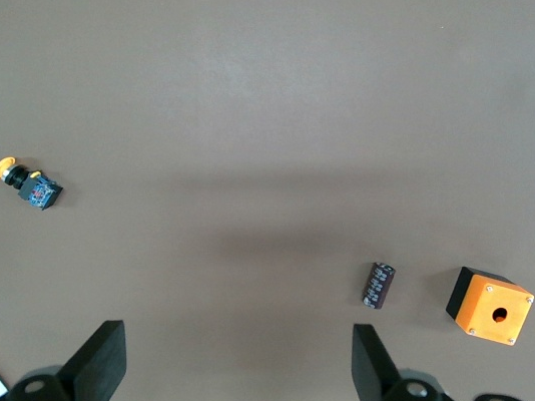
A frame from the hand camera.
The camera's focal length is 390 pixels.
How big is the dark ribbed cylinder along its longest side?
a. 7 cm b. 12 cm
a
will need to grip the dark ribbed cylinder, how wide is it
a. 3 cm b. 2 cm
a
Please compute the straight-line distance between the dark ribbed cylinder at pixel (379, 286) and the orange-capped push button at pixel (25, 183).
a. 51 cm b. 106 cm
a
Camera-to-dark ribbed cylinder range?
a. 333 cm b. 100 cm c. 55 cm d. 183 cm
c
